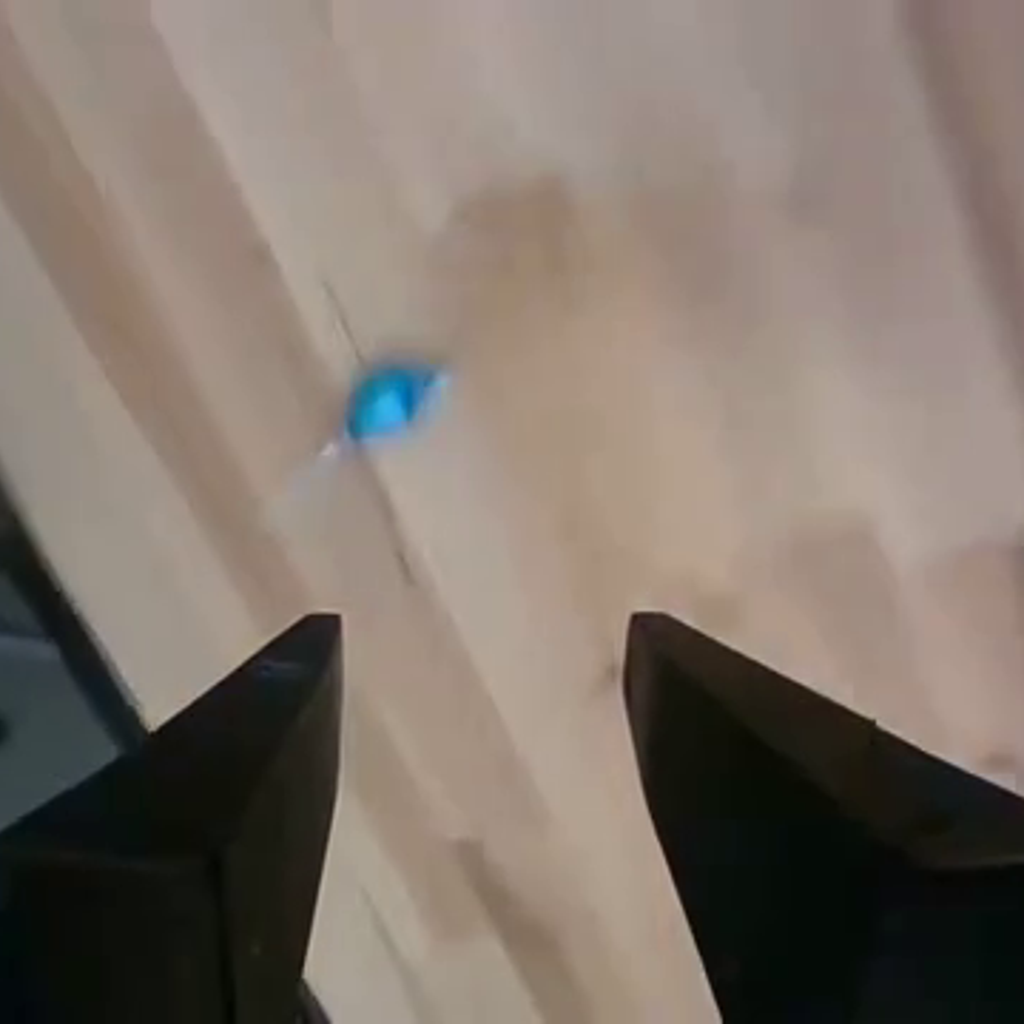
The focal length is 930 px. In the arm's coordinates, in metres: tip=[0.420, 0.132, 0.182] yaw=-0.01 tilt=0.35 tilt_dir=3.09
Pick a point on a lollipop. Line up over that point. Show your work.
Lollipop: at (388, 405)
Where the gripper would land: (672, 371)
Offset right in the image ≈ -0.084 m
Offset up in the image ≈ -0.014 m
Image right, in the arm's axes = (cos(yaw), sin(yaw)) = (cos(-0.01), sin(-0.01)) = (1.000, -0.010)
Image up, in the arm's axes = (-sin(yaw), cos(yaw)) = (0.010, 1.000)
Move = offset right * image right + offset up * image up = -0.084 * (1.000, -0.010) + (-0.014) * (0.010, 1.000) = (-0.084, -0.013) m
Target = tip + move = (0.420, 0.132) + (-0.084, -0.013) = (0.336, 0.119) m
Distance to move = sqrt((-0.084)^2 + (-0.013)^2) = 0.085 m
Lined up to begin with (within 0.02 m)? 0.085 >= 0.02, so no
